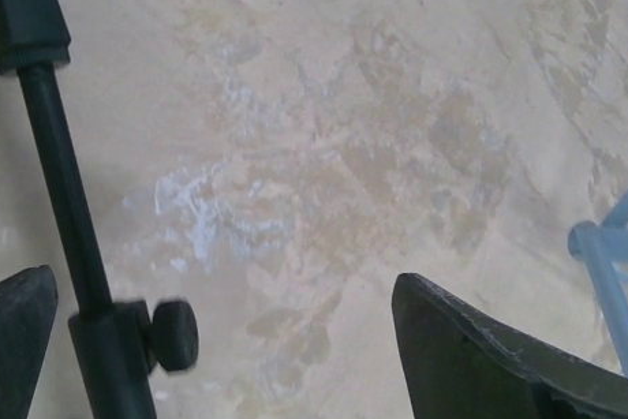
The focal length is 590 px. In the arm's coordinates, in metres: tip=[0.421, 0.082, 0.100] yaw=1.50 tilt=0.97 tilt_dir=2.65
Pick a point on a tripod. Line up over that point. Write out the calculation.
Tripod: at (130, 339)
Going straight down, the gripper lands at: (111, 251)
Offset right in the image ≈ -0.011 m (measured parallel to the ground, though from here the point appears right of the landing spot)
Offset up in the image ≈ -0.021 m
Image right, in the arm's axes = (cos(yaw), sin(yaw)) = (cos(1.50), sin(1.50)) = (0.071, 0.997)
Image up, in the arm's axes = (-sin(yaw), cos(yaw)) = (-0.997, 0.071)
Move = offset right × image right + offset up × image up = -0.011 × (0.071, 0.997) + (-0.021) × (-0.997, 0.071) = (0.020, -0.012) m
Target = tip + move = (0.421, 0.082) + (0.020, -0.012) = (0.441, 0.070) m
Distance to move = √(0.020² + (-0.012)²) = 0.023 m
Already lined up (within 0.02 m)? 0.023 ≥ 0.02, so no
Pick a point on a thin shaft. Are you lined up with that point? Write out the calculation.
Thin shaft: at (37, 77)
Going straight down, the gripper lands at: (111, 251)
Offset right in the image ≈ -0.037 m
Offset up in the image ≈ 0.055 m
Image right, in the arm's axes = (cos(yaw), sin(yaw)) = (cos(1.50), sin(1.50)) = (0.071, 0.997)
Image up, in the arm's axes = (-sin(yaw), cos(yaw)) = (-0.997, 0.071)
Move = offset right × image right + offset up × image up = -0.037 × (0.071, 0.997) + 0.055 × (-0.997, 0.071) = (-0.057, -0.033) m
Target = tip + move = (0.421, 0.082) + (-0.057, -0.033) = (0.364, 0.049) m
Distance to move = √((-0.057)² + (-0.033)²) = 0.066 m
Lined up (within 0.02 m)? 0.066 ≥ 0.02, so no
